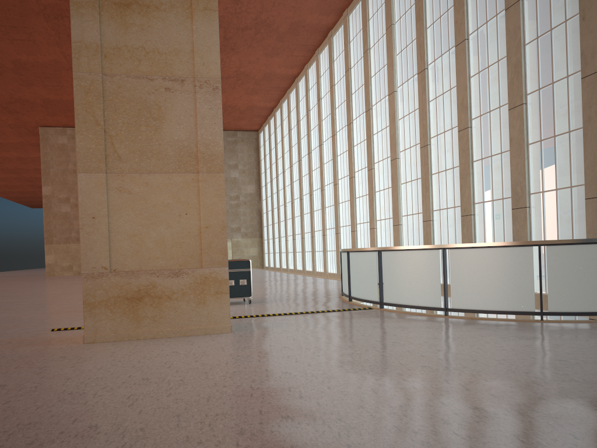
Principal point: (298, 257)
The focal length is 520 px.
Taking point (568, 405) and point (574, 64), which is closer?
point (568, 405)

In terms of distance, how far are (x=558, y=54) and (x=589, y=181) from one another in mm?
4279

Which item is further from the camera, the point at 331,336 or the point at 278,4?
the point at 278,4

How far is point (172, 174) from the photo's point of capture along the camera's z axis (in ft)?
36.5

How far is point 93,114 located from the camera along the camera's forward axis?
35.1ft

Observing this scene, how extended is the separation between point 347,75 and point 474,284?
2511 cm

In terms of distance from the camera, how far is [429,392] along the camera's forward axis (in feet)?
20.1

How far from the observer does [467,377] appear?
6.76 meters

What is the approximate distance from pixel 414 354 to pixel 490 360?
3.77ft

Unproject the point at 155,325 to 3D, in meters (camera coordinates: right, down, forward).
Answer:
(-3.04, 1.44, 11.00)

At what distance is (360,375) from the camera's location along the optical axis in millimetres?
7045

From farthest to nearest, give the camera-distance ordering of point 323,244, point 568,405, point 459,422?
point 323,244
point 568,405
point 459,422

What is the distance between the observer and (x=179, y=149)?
11.1 metres

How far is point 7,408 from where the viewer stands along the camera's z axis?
6.15 m

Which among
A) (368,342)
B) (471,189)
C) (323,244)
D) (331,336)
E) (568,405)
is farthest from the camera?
(323,244)

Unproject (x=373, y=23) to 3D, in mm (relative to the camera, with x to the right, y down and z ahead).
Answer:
(4333, -13467, 29606)

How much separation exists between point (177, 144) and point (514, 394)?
831 centimetres

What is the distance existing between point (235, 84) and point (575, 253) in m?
41.4

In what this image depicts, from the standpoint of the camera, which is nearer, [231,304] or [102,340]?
[102,340]

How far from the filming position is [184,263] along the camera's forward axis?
36.7ft

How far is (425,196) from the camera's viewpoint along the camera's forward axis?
24.3 meters

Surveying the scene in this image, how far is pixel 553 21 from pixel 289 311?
12.2 metres

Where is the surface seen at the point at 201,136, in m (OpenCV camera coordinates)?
(-2.11, -2.65, 11.23)
